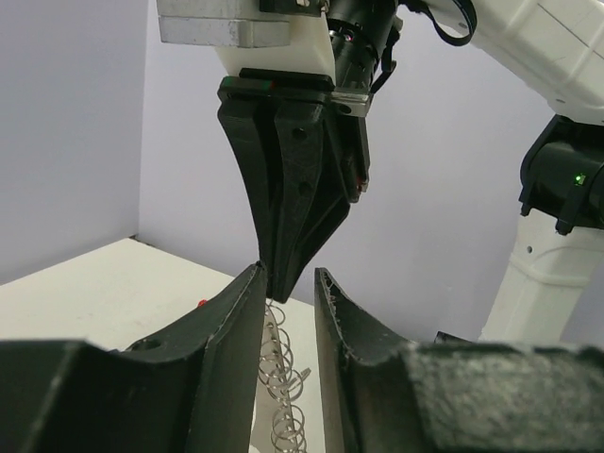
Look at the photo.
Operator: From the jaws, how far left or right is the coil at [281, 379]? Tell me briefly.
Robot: 0.7 cm to the left to line up with the coil at [281, 379].
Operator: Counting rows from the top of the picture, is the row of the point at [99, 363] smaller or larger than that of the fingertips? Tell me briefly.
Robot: The row number is larger for the point at [99, 363].
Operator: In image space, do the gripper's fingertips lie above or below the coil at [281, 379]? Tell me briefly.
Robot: The gripper's fingertips appear above the coil at [281, 379] in the camera image.
